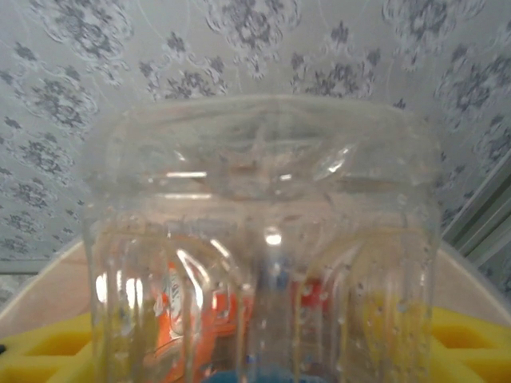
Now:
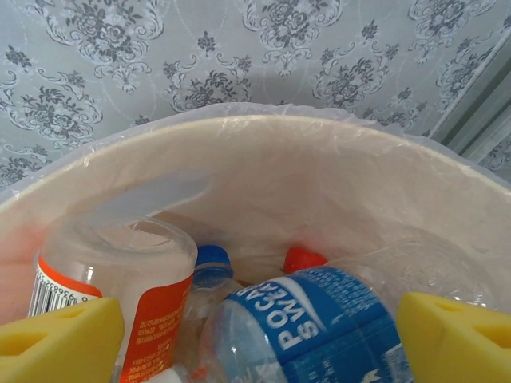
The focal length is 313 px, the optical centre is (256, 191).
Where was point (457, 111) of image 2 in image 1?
[499, 176]
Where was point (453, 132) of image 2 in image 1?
[495, 195]
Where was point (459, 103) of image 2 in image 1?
[501, 169]
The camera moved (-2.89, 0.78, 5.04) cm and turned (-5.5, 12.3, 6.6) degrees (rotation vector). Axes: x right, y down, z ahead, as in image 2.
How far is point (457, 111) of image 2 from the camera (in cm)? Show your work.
Match in image 1: (499, 176)
Lens distortion: small
Corrected for the turn = (499, 176) rotated by (5.5, -12.3, -6.6) degrees = (403, 128)
Shift in x = 403 - 457 = -54 px
Pixels from centre = 403 - 256 = 147 px
Depth = (focal length * move right - pixels from centre * move ahead) / shift = (313 * (-2.89) - 147 * 5.04) / (-54) = (-904.57 - 740.88) / (-54) = -1645.45 / (-54) = 30.5 cm
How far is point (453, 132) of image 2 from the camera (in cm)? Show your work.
Match in image 1: (495, 195)
Lens distortion: small
Corrected for the turn = (495, 195) rotated by (5.5, -12.3, -6.6) degrees = (401, 145)
Shift in x = 401 - 453 = -52 px
Pixels from centre = 401 - 256 = 145 px
Depth = (focal length * move right - pixels from centre * move ahead) / shift = (313 * (-2.89) - 145 * 5.04) / (-52) = (-904.57 - 730.8) / (-52) = -1635.37 / (-52) = 31.4 cm
